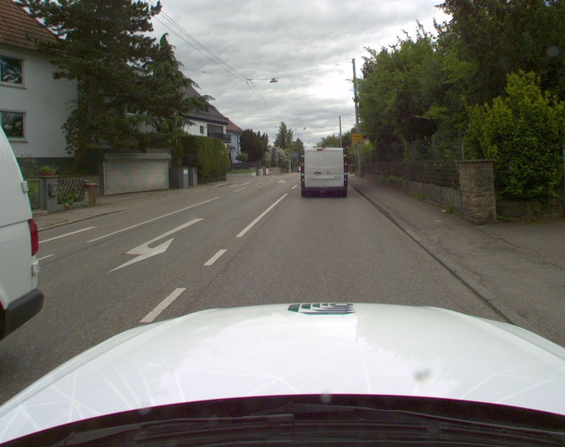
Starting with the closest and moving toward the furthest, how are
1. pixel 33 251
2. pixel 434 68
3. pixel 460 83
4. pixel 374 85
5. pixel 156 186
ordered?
pixel 33 251 → pixel 460 83 → pixel 434 68 → pixel 374 85 → pixel 156 186

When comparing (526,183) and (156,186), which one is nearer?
(526,183)

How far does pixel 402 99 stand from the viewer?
14.3 meters

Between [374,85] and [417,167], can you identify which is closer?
[417,167]

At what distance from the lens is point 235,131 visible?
222 ft

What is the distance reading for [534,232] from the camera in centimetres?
682

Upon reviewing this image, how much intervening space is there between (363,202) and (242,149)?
5399cm

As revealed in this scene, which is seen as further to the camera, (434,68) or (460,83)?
(434,68)

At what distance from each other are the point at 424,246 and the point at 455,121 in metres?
6.75

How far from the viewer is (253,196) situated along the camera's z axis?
56.9 ft

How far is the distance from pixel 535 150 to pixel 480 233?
2.25 metres

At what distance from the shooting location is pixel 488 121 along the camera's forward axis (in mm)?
8083

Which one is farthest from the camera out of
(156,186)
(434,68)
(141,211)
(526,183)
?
(156,186)

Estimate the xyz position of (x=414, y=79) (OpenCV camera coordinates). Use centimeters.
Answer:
(522, -553, 1476)

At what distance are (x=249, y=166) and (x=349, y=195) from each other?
127 feet

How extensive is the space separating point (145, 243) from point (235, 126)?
214ft

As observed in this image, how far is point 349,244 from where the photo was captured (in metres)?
7.41

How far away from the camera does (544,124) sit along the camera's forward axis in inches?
297

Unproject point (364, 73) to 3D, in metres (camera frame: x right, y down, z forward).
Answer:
(4.65, -8.34, 21.45)

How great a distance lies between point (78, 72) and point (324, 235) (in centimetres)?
1744

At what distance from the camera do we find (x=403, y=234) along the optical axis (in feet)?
25.5

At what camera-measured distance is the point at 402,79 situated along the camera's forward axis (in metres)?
15.5

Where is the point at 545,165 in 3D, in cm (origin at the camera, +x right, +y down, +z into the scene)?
(533, -111, 762)
